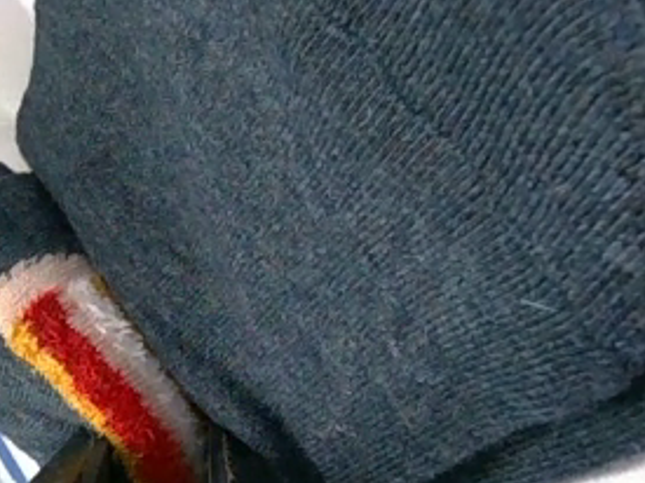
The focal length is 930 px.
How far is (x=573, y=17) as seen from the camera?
0.065 meters

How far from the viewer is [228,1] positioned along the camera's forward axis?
0.091 meters

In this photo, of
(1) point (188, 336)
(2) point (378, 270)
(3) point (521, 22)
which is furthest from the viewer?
(1) point (188, 336)

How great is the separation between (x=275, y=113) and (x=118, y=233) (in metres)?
0.044

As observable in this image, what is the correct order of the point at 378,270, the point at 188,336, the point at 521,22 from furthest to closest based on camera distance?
the point at 188,336
the point at 378,270
the point at 521,22

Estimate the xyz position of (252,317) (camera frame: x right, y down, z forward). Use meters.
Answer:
(-0.008, 0.009, 0.109)

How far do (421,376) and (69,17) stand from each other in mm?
64

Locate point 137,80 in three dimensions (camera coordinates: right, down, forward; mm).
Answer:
(-22, -19, 110)

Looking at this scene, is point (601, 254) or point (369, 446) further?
point (369, 446)

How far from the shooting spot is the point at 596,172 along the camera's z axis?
0.067 metres

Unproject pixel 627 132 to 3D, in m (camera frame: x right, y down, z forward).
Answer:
(0.020, -0.007, 0.065)

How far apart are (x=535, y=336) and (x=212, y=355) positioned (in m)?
0.055

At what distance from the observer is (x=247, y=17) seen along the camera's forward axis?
0.089 metres

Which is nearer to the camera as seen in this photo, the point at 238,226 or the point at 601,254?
the point at 601,254

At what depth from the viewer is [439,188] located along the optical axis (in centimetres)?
7.9

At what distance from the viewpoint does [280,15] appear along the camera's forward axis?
0.086 m

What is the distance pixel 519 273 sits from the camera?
7.5 centimetres

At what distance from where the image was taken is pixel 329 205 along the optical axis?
0.091 meters

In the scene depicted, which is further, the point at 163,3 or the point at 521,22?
the point at 163,3

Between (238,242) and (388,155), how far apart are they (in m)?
0.029

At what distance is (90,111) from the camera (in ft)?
0.398
